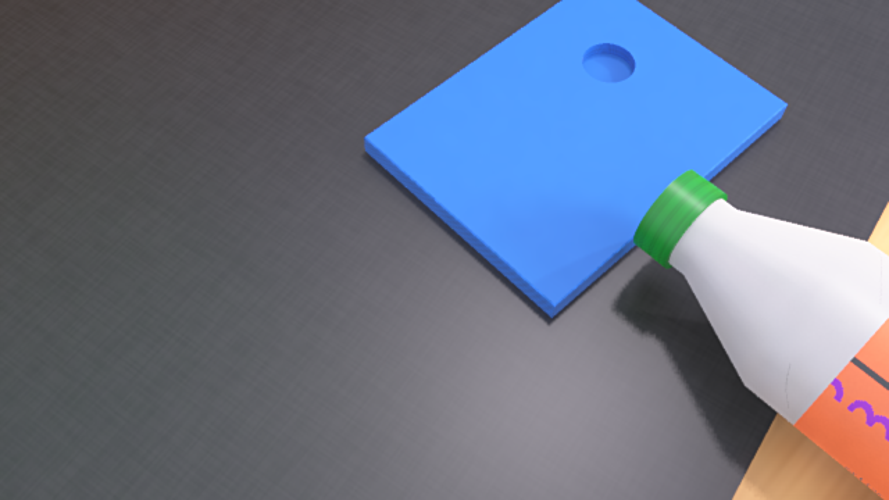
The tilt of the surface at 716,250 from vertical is 46 deg.
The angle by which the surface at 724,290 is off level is 65 deg.
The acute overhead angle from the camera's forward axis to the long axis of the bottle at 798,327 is 45 deg.
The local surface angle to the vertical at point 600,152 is 90 deg.
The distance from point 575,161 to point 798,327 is 11 cm.
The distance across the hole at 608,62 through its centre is 2 cm.
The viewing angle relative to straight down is 32 deg.
